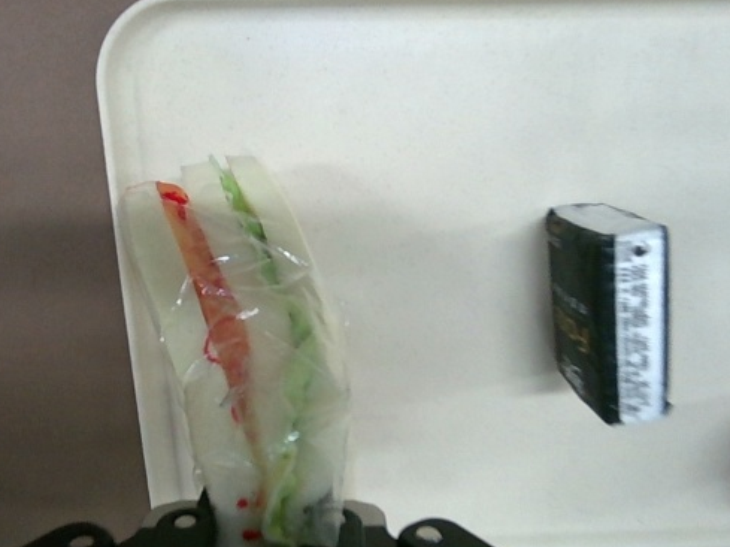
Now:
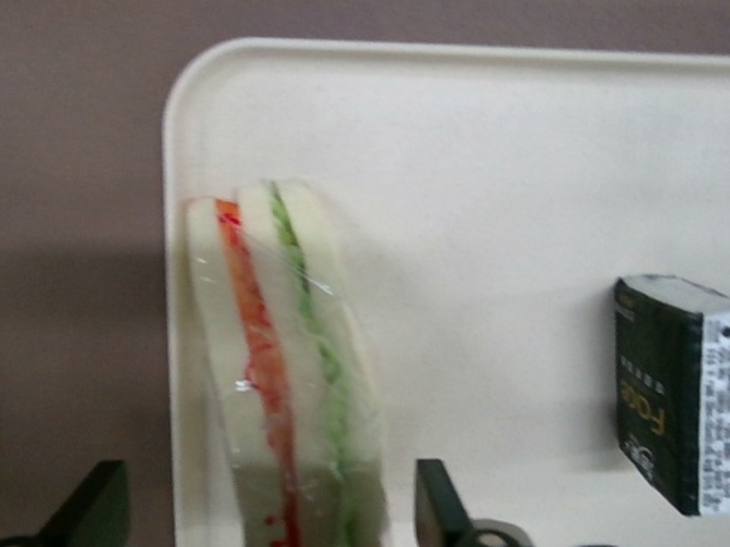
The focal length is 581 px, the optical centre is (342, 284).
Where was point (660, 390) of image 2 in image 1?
[583, 311]
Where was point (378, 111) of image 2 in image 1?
[306, 57]
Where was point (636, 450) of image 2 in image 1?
[569, 369]
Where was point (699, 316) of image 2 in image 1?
[611, 237]
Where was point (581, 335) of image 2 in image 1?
[517, 265]
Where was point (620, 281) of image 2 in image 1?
[551, 211]
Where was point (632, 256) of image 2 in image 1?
[562, 186]
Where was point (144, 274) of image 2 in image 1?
[94, 230]
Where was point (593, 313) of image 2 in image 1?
[528, 243]
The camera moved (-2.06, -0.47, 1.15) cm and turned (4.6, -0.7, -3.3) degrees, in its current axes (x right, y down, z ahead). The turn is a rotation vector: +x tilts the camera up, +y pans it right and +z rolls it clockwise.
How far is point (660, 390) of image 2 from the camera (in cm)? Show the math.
Match in image 1: (583, 311)
Lens distortion: small
Corrected for the turn = (583, 311) rotated by (-4.6, 0.7, 3.3) degrees = (590, 373)
Shift in x = 590 - 660 = -70 px
Pixels from centre = 590 - 342 = 248 px
Depth = (focal length * move right - pixels from centre * move ahead) / shift = (581 * (-2.06) - 248 * 1.15) / (-70) = (-1196.86 - 285.2) / (-70) = -1482.06 / (-70) = 21.2 cm
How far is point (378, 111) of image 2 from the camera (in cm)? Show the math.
Match in image 1: (306, 57)
Lens distortion: small
Corrected for the turn = (306, 57) rotated by (-4.6, 0.7, 3.3) degrees = (325, 108)
Shift in x = 325 - 378 = -53 px
Pixels from centre = 325 - 342 = -17 px
Depth = (focal length * move right - pixels from centre * move ahead) / shift = (581 * (-2.06) - (-17) * 1.15) / (-53) = (-1196.86 - (-19.55)) / (-53) = -1177.31 / (-53) = 22.2 cm
